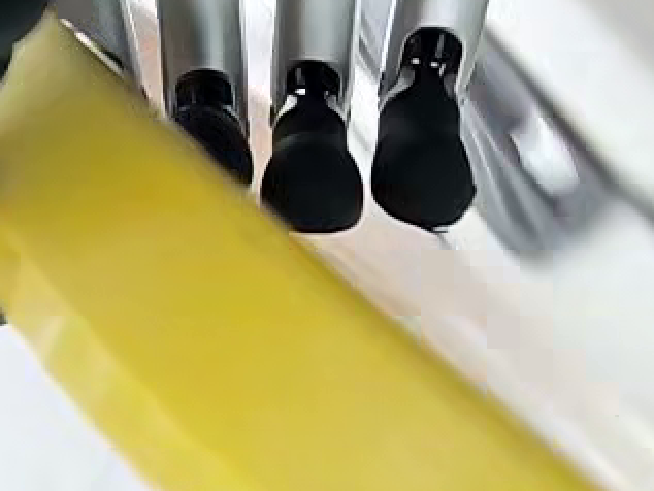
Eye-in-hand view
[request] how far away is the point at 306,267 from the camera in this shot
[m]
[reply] 0.09 m.
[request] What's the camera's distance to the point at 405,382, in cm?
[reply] 9 cm.
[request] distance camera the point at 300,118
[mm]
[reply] 141 mm.
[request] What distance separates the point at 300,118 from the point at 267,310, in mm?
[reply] 65 mm.
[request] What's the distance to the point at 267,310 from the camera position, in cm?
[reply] 9 cm.
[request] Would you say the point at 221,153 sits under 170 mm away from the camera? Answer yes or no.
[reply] Yes.
